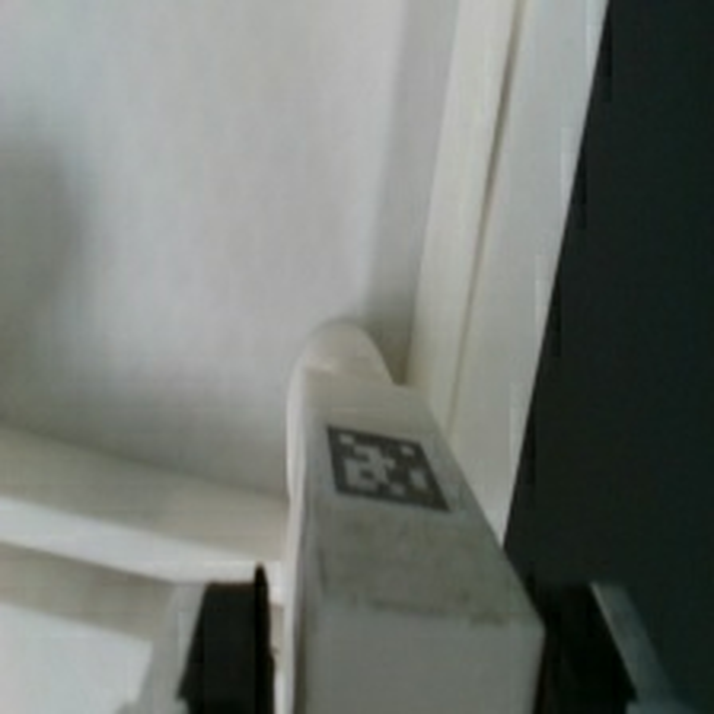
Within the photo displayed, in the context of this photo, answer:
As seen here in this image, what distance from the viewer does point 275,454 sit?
154 millimetres

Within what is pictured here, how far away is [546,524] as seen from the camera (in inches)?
6.98

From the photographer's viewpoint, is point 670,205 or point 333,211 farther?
point 670,205

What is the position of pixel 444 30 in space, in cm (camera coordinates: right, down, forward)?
(2.4, -5.2, 14.6)

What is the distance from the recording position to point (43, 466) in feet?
0.433

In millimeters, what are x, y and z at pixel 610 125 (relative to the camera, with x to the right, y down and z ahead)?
(79, -40, 160)

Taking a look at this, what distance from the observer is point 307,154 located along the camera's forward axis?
0.475 feet

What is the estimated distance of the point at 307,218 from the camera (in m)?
0.147

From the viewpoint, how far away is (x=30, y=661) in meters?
0.127

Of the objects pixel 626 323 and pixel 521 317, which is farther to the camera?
pixel 626 323

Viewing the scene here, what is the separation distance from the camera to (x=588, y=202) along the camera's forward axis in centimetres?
16.3

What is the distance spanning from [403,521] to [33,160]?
116mm

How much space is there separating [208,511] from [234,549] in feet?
0.042

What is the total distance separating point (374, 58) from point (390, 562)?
9.7 centimetres

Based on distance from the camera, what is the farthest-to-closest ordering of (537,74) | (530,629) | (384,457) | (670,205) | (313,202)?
(670,205), (313,202), (537,74), (384,457), (530,629)

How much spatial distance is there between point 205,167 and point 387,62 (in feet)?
0.178

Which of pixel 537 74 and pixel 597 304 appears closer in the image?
pixel 537 74

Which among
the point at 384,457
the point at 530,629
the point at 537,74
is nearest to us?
the point at 530,629

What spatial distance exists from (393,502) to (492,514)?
0.224 feet

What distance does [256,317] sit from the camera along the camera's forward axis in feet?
0.486

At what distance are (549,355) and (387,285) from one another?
0.191 ft

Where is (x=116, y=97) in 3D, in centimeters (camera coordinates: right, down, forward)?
(-6.5, -3.8, 13.4)

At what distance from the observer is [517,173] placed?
12.9 cm
